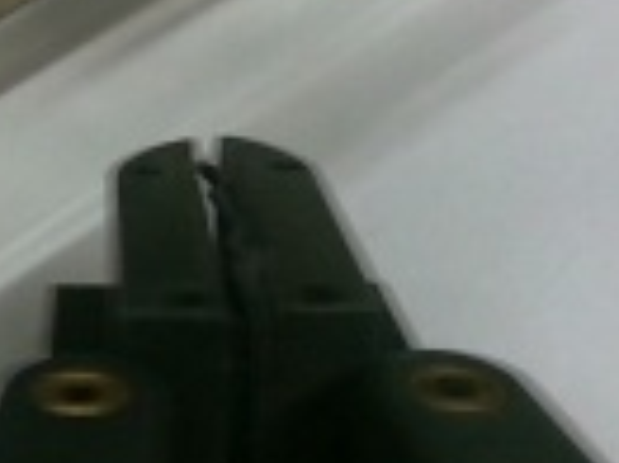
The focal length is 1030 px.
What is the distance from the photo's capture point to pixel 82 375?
0.071 meters

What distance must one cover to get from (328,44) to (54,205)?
4.7 centimetres

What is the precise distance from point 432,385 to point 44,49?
0.311 ft

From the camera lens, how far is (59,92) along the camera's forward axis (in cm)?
14.6

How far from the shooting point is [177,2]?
6.08 inches

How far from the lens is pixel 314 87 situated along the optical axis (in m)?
0.149

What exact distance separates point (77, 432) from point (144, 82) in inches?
3.50

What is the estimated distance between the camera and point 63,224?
0.136 meters

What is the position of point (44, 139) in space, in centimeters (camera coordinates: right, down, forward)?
(-3.8, -1.3, 14.2)

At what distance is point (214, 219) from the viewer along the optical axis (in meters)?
0.092

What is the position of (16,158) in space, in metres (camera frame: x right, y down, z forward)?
(-0.041, -0.010, 0.140)

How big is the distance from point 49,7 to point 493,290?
76 mm

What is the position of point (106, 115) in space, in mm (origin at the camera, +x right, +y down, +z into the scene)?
(-29, -17, 144)

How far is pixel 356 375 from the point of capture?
7.8 cm

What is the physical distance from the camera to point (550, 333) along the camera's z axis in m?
0.135

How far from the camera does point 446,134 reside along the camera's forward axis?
14.7cm
